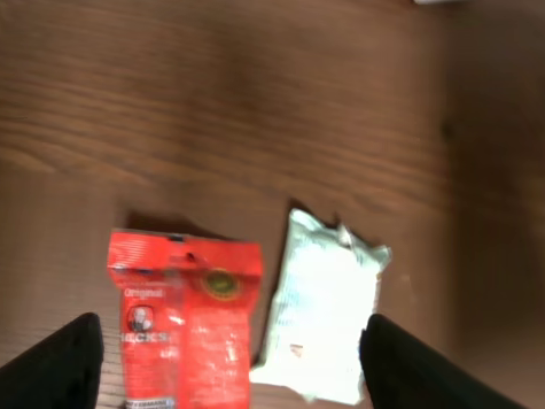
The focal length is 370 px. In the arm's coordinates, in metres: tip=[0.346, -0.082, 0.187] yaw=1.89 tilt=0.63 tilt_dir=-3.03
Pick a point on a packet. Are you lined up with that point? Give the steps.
Packet: pixel (186, 277)
Spot straight below the gripper: (190, 290)
Error right in the image ≈ -0.003 m
Error up in the image ≈ 0.008 m
Image right, in the arm's axes = (cos(yaw), sin(yaw)) = (cos(1.89), sin(1.89)) = (-0.314, 0.949)
Image up, in the arm's axes = (-sin(yaw), cos(yaw)) = (-0.949, -0.314)
Move = error right · image right + error up · image up = -0.003 · (-0.314, 0.949) + 0.008 · (-0.949, -0.314) = (-0.007, -0.005) m
Target = tip + move = (0.346, -0.082) + (-0.007, -0.005) = (0.339, -0.087) m
Length of the move = √((-0.007)² + (-0.005)²) = 0.009 m
Lined up (within 0.02 m)? 0.009 < 0.02, so yes
